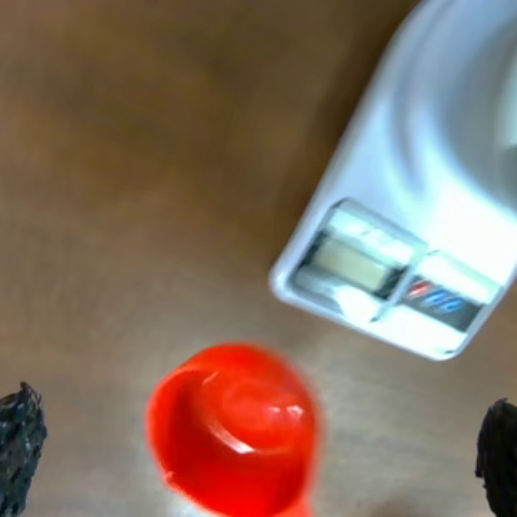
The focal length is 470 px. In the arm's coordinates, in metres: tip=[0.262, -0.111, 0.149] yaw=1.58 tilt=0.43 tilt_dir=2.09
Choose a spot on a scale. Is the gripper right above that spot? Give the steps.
Scale: pixel (404, 256)
Going straight down, the gripper lands at: (150, 252)
Offset right in the picture ≈ 0.142 m
Offset up in the picture ≈ -0.008 m
Picture right, in the arm's axes = (cos(yaw), sin(yaw)) = (cos(1.58), sin(1.58)) = (-0.009, 1.000)
Picture up, in the arm's axes = (-sin(yaw), cos(yaw)) = (-1.000, -0.009)
Move = offset right * picture right + offset up * picture up = 0.142 * (-0.009, 1.000) + (-0.008) * (-1.000, -0.009) = (0.007, 0.142) m
Goal = tip + move = (0.262, -0.111) + (0.007, 0.142) = (0.269, 0.031) m
Length of the move = sqrt(0.007^2 + 0.142^2) = 0.142 m
Lined up (within 0.02 m)? 0.142 >= 0.02, so no
